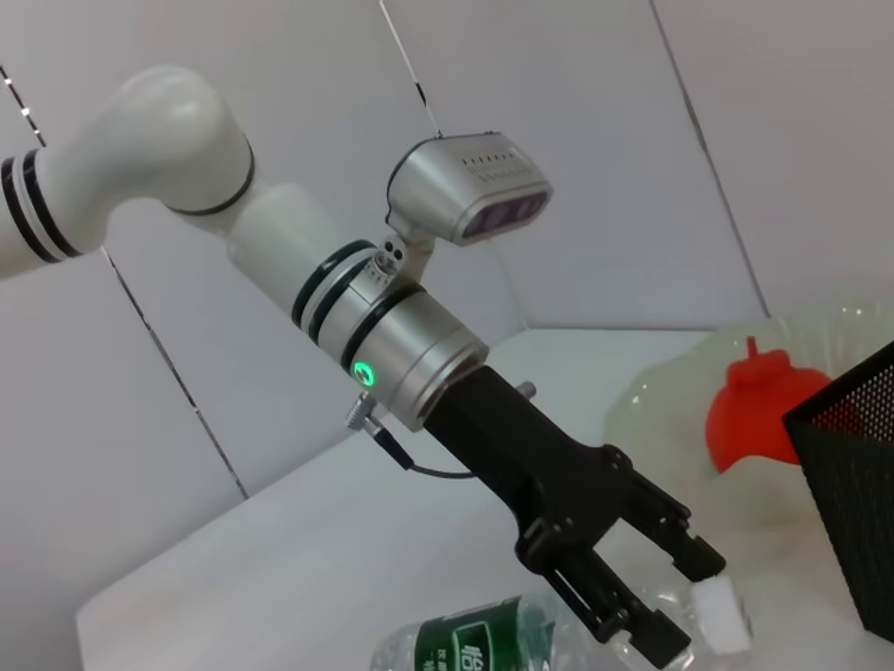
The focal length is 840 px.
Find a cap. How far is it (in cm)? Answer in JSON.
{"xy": [721, 612], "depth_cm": 36.7}
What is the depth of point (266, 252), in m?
0.412
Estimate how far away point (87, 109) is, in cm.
87.0
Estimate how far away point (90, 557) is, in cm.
89.8
